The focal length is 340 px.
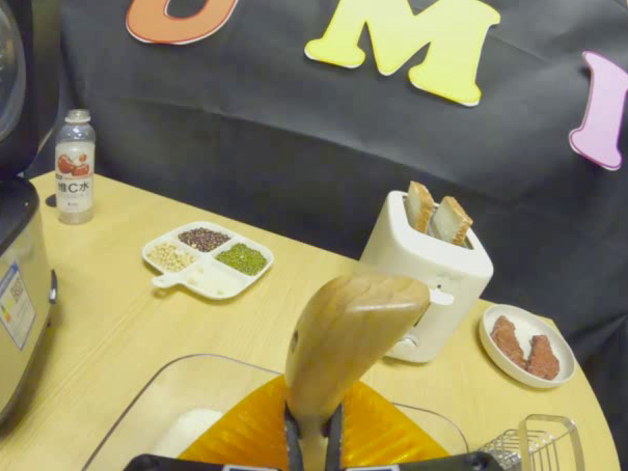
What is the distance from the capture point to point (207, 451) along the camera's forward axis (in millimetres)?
75

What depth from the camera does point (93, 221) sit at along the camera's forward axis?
469 mm

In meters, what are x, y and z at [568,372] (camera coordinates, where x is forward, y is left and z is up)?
(0.372, -0.412, -0.244)

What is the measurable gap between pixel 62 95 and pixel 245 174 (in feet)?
1.81

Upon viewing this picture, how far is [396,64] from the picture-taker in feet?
1.82

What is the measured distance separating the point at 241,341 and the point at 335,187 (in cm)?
40.9

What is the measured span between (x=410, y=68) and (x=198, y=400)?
680 millimetres

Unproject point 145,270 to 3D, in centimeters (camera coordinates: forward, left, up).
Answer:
(40.7, 22.6, -5.2)

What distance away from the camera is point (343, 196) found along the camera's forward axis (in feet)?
2.16

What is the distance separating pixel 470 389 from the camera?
0.35 metres

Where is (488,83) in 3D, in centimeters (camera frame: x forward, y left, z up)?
(53.9, -35.2, 35.0)

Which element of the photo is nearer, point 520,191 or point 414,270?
point 414,270

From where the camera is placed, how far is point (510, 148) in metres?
0.58

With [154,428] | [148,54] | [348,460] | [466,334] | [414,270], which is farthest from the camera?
[148,54]

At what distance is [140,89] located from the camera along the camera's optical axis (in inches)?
23.34

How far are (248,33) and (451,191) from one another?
54.7 cm

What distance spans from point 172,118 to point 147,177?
16.3 cm

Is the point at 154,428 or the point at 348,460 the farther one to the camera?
the point at 154,428

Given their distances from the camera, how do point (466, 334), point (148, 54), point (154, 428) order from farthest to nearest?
point (148, 54), point (466, 334), point (154, 428)

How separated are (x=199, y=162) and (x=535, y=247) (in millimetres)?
767

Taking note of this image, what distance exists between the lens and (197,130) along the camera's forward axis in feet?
2.06

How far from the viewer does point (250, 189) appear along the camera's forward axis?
0.67 metres

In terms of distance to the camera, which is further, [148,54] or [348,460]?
[148,54]
